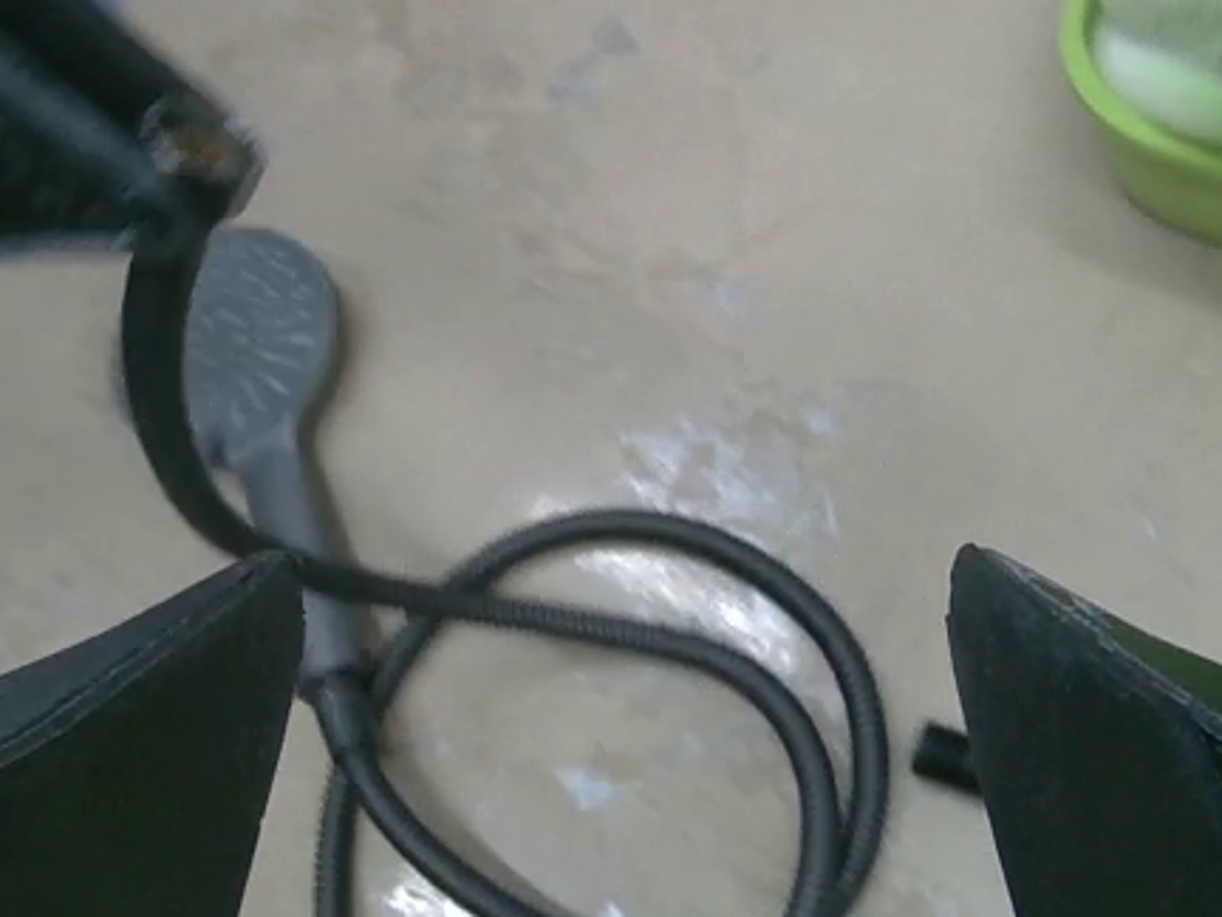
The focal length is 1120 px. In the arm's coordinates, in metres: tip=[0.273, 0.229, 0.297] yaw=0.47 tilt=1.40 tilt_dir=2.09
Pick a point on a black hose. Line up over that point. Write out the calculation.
Black hose: pixel (838, 847)
Going straight down, the gripper lands at: (865, 866)
Error right in the picture ~ -0.008 m
Error up in the picture ~ 0.005 m
Picture right, in the arm's axes = (cos(yaw), sin(yaw)) = (cos(0.47), sin(0.47)) = (0.892, 0.453)
Picture up, in the arm's axes = (-sin(yaw), cos(yaw)) = (-0.453, 0.892)
Move = error right * picture right + error up * picture up = -0.008 * (0.892, 0.453) + 0.005 * (-0.453, 0.892) = (-0.009, 0.001) m
Goal = tip + move = (0.273, 0.229) + (-0.009, 0.001) = (0.264, 0.230) m
Length of the move = sqrt((-0.009)**2 + 0.001**2) = 0.009 m
Already lined up (within 0.02 m)? 0.009 < 0.02, so yes
